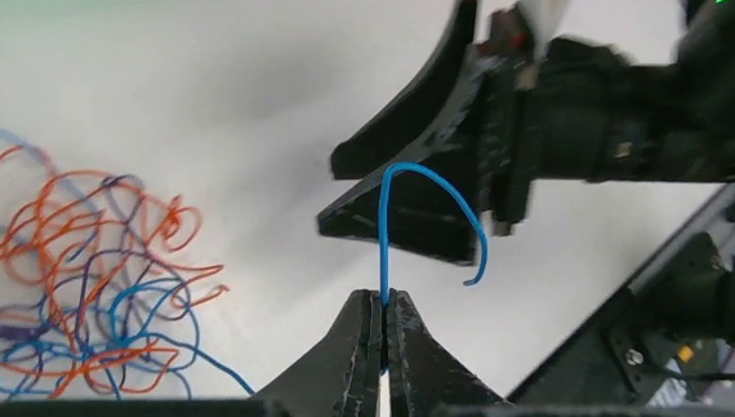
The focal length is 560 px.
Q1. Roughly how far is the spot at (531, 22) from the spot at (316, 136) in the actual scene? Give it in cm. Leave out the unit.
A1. 20.6

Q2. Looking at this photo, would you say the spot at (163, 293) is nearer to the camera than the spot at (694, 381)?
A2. Yep

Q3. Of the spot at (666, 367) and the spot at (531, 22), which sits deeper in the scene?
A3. spot at (666, 367)

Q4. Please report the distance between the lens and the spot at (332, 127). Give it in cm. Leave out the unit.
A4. 41.1

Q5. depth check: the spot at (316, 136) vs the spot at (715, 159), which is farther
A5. spot at (316, 136)

